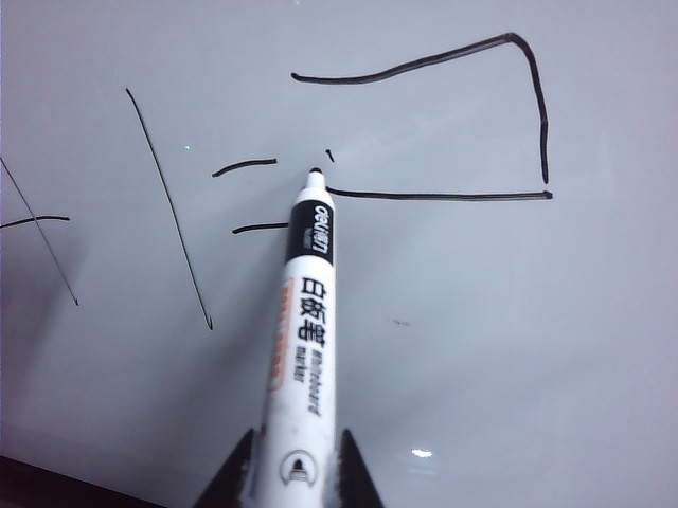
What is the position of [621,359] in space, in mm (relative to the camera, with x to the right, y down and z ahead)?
(106, 41, 186)

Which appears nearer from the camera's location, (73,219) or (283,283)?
(283,283)

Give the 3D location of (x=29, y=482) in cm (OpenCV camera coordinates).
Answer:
(-32.9, 23.9, 49.9)

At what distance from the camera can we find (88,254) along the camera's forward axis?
10.33 inches

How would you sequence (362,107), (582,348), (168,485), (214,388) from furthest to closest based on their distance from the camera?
(168,485)
(214,388)
(582,348)
(362,107)

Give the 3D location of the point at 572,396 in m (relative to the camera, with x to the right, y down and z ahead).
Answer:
(0.096, 0.061, 0.204)

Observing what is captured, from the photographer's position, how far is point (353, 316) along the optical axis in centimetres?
22.1

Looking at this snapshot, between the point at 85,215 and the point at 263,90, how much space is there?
0.13m

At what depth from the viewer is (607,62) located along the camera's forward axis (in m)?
0.14

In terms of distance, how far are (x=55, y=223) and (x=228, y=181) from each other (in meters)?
0.12

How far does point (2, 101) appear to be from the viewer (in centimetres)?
22.1

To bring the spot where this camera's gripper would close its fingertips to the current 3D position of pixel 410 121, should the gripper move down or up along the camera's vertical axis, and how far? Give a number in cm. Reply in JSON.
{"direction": "up", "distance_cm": 8.1}

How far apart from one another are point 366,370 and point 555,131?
142 millimetres

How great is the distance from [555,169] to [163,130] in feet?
0.49

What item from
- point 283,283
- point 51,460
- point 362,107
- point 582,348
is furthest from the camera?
point 51,460

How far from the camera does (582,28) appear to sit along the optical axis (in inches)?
5.21

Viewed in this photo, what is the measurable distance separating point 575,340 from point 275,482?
147 mm

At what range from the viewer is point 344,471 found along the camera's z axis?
0.08 m

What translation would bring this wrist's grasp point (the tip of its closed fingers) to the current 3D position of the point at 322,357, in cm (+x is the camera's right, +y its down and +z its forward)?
(0.4, -1.4, 1.0)

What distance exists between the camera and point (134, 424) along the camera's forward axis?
0.36 meters

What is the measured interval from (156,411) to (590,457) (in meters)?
0.27

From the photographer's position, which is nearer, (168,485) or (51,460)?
(168,485)

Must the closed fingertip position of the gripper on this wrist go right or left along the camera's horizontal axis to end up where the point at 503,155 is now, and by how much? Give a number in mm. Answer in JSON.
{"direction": "right", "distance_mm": 61}

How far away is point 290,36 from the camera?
16.0 centimetres

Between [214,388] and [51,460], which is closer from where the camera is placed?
[214,388]

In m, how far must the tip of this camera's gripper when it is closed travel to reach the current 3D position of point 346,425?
0.18

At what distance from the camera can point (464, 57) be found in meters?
0.15
